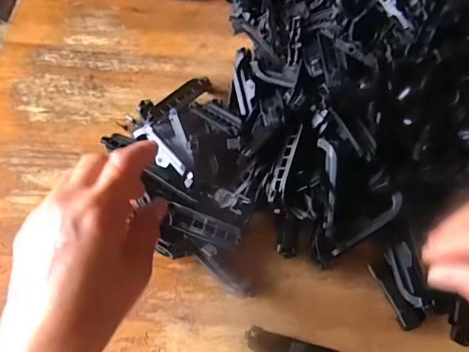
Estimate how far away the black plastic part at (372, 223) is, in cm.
32.4
